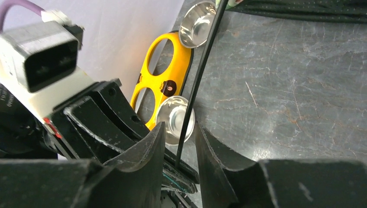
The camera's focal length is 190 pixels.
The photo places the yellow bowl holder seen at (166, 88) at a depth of 22.1 in.
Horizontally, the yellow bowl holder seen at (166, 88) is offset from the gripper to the left.
